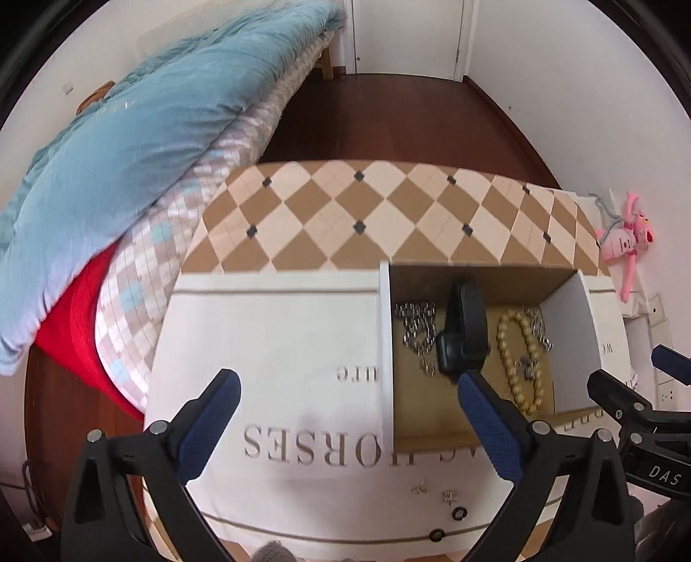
- For this image, determine the depth of the surface at x=355, y=483.
(A) 9.6 cm
(B) 17.1 cm
- B
- quick q: the surface at x=461, y=210 under 50 cm from the cam?
(A) No
(B) Yes
- B
- What's the camera depth reading for the surface at x=421, y=432?
(A) 9.2 cm
(B) 4.6 cm
(C) 18.4 cm
- C
- Now find how far the surface at x=445, y=229 is from the surface at x=254, y=127.
(A) 77.7 cm
(B) 40.7 cm
- B
- What is the depth value of the surface at x=445, y=229?
(A) 27.0 cm
(B) 44.8 cm
- A
